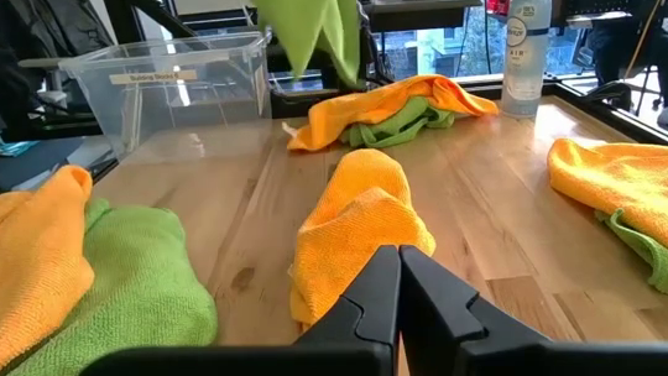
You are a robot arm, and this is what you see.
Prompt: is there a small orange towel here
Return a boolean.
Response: True

